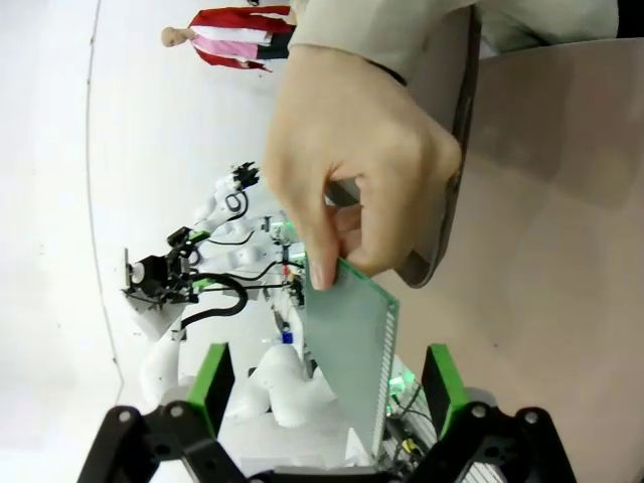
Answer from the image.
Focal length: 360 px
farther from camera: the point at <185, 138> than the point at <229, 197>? yes
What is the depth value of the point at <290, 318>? 2.40 m
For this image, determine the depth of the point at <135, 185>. 2.74 m
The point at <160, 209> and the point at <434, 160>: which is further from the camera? the point at <160, 209>
